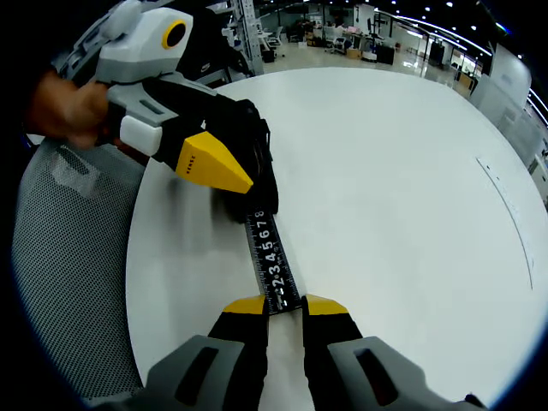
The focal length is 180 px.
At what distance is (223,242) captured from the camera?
0.156 metres

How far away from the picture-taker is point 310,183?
0.179 m

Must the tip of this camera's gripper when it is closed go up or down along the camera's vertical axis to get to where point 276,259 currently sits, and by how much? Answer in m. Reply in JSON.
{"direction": "up", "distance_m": 0.027}

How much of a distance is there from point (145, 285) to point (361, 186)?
0.813 feet

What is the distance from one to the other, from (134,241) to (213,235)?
0.118 meters

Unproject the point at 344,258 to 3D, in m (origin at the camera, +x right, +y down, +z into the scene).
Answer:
(0.051, 0.038, 0.138)

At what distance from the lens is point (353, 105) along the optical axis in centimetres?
26.0

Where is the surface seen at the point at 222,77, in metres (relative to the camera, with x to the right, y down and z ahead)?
(-0.302, -0.682, 0.706)

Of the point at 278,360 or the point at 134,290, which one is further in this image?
the point at 134,290

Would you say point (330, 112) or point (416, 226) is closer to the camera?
point (416, 226)

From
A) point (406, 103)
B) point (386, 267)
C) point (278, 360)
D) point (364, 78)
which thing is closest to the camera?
point (278, 360)

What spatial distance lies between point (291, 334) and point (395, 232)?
0.124m

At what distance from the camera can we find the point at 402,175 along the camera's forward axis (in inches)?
6.86

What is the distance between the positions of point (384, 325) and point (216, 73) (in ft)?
3.472

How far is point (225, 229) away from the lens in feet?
0.533

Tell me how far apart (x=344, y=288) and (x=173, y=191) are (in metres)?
0.214

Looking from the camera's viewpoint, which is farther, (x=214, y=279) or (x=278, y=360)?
(x=214, y=279)

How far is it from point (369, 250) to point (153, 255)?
0.211 meters

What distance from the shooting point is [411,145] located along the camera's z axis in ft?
0.657

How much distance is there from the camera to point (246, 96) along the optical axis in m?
0.313

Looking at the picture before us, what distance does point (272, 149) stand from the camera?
8.34 inches

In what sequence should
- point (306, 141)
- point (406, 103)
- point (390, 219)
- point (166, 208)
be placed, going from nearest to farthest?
point (390, 219) < point (166, 208) < point (306, 141) < point (406, 103)

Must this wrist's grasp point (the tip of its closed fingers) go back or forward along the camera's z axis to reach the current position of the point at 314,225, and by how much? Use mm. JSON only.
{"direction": "forward", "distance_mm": 30}

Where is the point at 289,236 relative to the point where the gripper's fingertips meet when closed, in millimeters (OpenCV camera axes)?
(3, -40, 27)

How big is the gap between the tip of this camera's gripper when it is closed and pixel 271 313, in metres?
0.020

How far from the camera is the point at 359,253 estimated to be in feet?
0.454

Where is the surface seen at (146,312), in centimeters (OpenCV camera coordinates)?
(-13.4, 10.1, 12.2)
